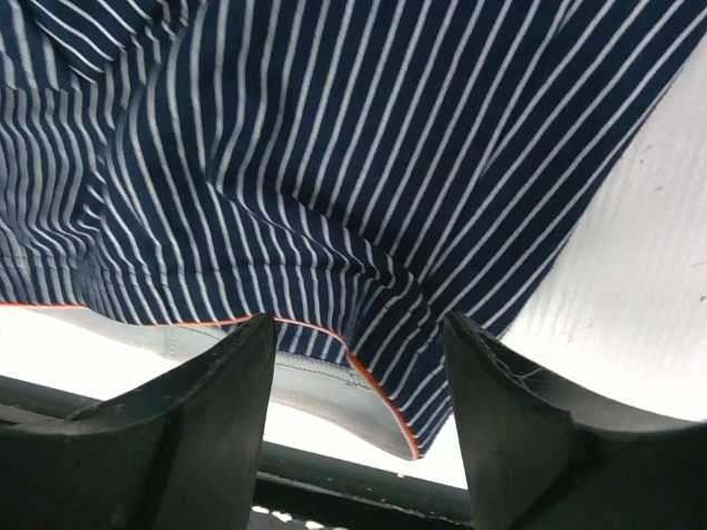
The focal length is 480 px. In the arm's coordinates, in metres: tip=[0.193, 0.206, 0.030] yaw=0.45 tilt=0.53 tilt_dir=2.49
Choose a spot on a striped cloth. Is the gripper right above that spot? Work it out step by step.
Striped cloth: at (324, 162)
Going straight down, the gripper lands at: (371, 293)
Offset right in the image ≈ -0.016 m
Offset up in the image ≈ 0.045 m
Image right, in the arm's axes = (cos(yaw), sin(yaw)) = (cos(0.45), sin(0.45)) = (0.900, 0.435)
Image up, in the arm's axes = (-sin(yaw), cos(yaw)) = (-0.435, 0.900)
Move = offset right * image right + offset up * image up = -0.016 * (0.900, 0.435) + 0.045 * (-0.435, 0.900) = (-0.034, 0.034) m
Target = tip + move = (0.193, 0.206) + (-0.034, 0.034) = (0.159, 0.240) m
Length of the move = sqrt((-0.034)^2 + 0.034^2) = 0.048 m
Lined up (within 0.02 m)? 0.048 >= 0.02, so no
